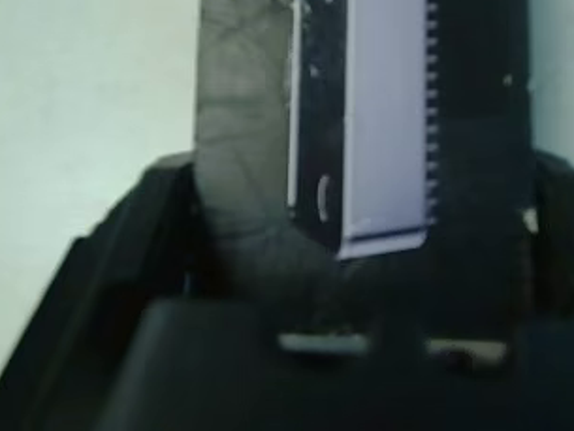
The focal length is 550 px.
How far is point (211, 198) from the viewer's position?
95mm

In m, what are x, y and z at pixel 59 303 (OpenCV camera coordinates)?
(-0.030, 0.012, 0.078)

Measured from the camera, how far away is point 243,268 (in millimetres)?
91

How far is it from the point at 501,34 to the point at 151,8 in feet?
0.259

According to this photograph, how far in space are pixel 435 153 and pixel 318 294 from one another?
2.9cm

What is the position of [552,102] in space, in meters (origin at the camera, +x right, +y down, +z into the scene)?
(0.052, -0.022, 0.104)

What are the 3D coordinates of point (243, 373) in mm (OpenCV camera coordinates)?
(-4, 15, 52)

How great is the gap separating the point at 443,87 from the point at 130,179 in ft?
0.215

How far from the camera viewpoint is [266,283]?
0.293 ft

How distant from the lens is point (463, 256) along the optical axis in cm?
8.3

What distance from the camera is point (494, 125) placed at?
86 mm

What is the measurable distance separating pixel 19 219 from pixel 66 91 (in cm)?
2.9

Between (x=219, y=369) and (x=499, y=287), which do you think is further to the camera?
(x=499, y=287)

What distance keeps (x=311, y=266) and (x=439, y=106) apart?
33 millimetres

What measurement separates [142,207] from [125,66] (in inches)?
1.93

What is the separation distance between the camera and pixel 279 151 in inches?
3.66

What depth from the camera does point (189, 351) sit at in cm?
5.5

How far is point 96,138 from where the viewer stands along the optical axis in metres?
0.122

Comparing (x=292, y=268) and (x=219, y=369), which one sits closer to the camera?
(x=219, y=369)

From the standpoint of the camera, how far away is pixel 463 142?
86 millimetres
